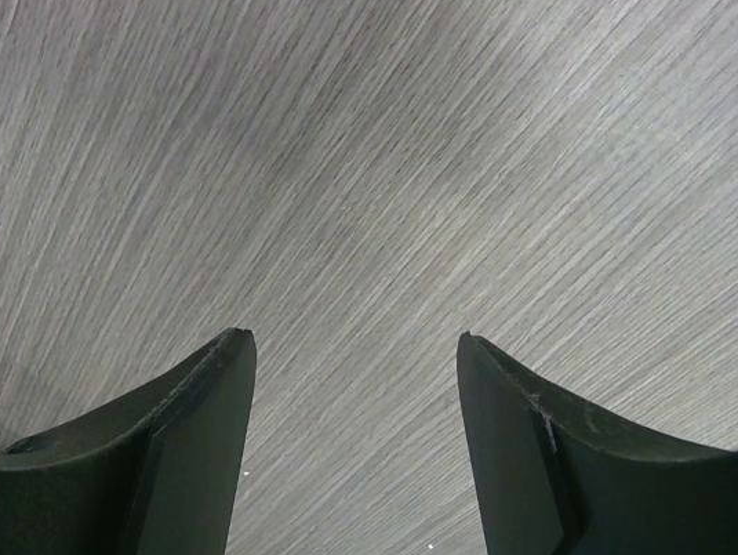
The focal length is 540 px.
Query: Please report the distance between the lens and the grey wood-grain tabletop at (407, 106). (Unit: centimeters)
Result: About 17.5 centimeters.
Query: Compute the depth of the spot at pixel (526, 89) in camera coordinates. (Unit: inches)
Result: Roughly 6.6 inches from the viewpoint.
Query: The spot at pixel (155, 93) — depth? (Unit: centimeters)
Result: Roughly 18.6 centimeters.
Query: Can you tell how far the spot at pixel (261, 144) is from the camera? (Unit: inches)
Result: It's about 7.4 inches away.
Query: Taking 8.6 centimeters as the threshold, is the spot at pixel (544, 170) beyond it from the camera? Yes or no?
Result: yes
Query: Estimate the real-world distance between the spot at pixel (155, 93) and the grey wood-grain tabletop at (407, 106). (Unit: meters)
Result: About 0.087 meters apart.
